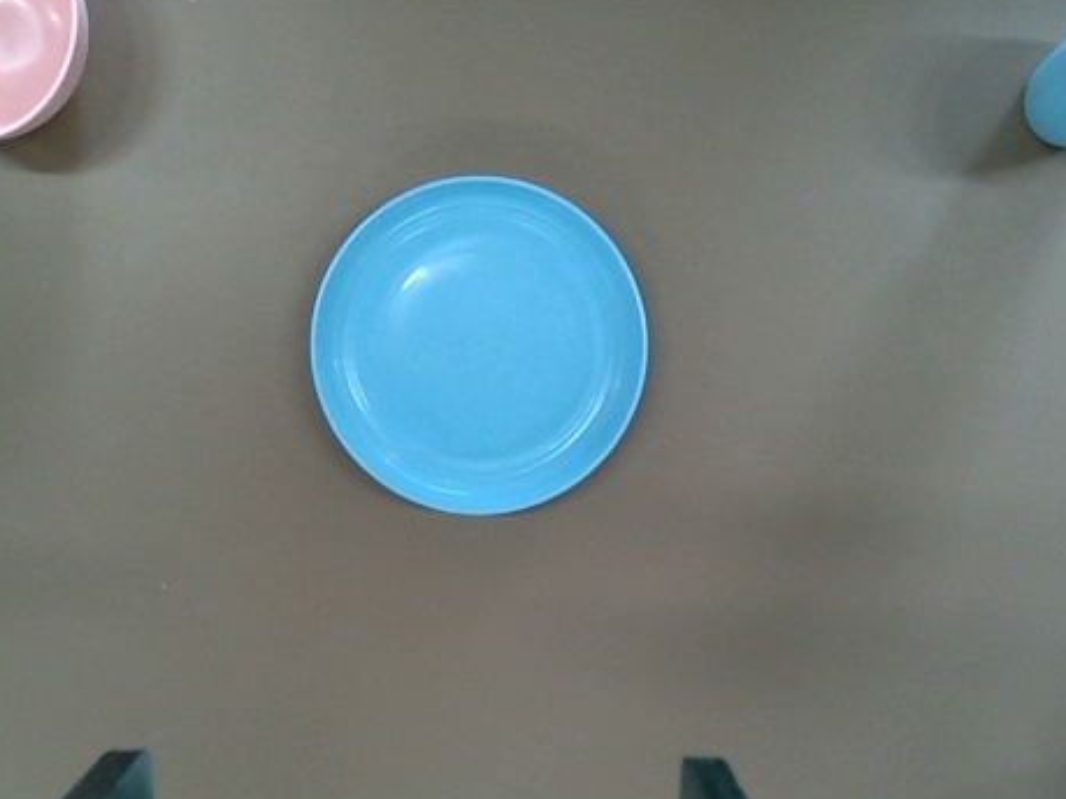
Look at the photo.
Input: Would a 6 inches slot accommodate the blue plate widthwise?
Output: No.
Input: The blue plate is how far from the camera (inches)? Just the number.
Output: 21.5
